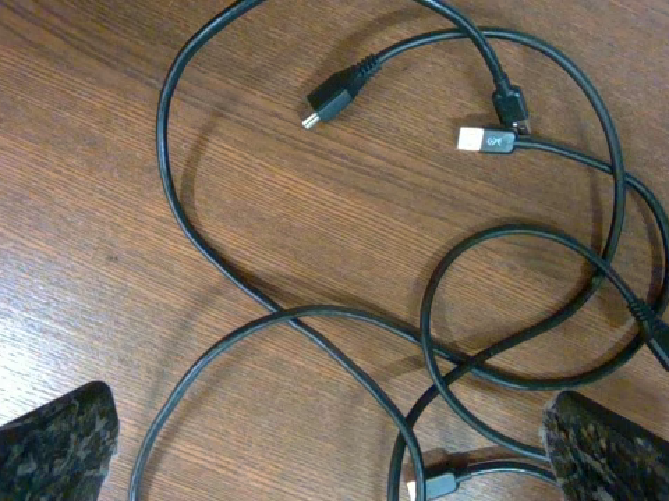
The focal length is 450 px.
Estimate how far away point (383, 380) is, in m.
0.25
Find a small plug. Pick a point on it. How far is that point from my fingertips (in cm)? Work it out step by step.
Where the fingertips would meet: at (337, 411), depth ≈ 9.5 cm
Small plug: at (331, 98), depth ≈ 23.9 cm
Ahead = object depth - fingertip depth = 23.9 - 9.5 = 14.4 cm
Right of the fingertips ≈ -0.5 cm
Down from the fingertips ≈ -11.5 cm
Straight-line distance = √(ahead² + right² + down²) = √(14.4² + (-0.5)² + (-11.5)²) = 18.4 cm
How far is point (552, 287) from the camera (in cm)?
25.9
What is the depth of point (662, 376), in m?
0.26
